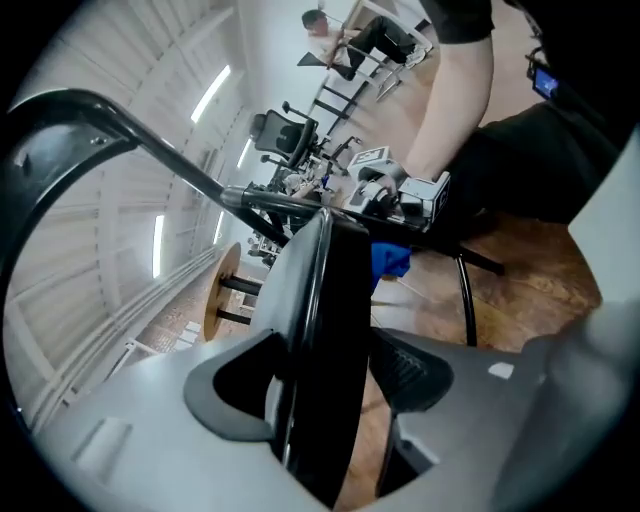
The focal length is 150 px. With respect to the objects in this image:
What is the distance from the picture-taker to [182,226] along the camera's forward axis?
3123 mm

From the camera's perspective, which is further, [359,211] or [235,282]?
[235,282]

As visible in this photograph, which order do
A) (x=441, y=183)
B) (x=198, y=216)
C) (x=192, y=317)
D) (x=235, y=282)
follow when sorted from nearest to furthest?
1. (x=441, y=183)
2. (x=235, y=282)
3. (x=192, y=317)
4. (x=198, y=216)

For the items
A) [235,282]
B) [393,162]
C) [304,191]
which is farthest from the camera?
[304,191]

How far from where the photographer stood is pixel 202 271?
13.853 feet

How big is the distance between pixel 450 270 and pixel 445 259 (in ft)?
0.120

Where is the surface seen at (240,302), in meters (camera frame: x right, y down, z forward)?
(-2.192, 1.306, 3.809)

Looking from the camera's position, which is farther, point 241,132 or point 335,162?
point 241,132

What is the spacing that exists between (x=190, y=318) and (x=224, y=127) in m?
5.061

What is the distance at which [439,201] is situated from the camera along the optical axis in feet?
0.554

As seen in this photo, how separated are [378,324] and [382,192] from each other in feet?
1.550

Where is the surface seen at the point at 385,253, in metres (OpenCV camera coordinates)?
(0.081, -0.003, 0.177)

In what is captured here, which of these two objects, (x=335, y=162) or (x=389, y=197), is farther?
(x=335, y=162)

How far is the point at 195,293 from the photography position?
330.3 cm

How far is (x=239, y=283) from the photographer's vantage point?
1.199 m

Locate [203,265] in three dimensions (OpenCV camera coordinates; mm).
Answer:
(-3901, 335, 4340)

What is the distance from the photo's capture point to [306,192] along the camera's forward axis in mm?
1411

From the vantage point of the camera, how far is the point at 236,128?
11.753ft

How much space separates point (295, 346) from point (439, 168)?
308mm

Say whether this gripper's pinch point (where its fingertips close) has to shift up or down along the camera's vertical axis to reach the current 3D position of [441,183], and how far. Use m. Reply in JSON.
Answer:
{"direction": "up", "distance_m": 0.149}

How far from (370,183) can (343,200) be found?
1090 millimetres

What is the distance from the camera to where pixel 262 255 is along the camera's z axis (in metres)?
4.974

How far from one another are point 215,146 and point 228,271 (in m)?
4.288

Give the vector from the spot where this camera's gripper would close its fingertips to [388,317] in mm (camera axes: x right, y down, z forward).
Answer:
(229, 160, 361)

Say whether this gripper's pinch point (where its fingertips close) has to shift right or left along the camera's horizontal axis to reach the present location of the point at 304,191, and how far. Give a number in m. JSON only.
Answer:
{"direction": "left", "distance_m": 0.156}

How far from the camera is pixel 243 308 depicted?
3.681 metres

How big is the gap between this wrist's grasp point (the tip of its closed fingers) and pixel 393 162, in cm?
22.4
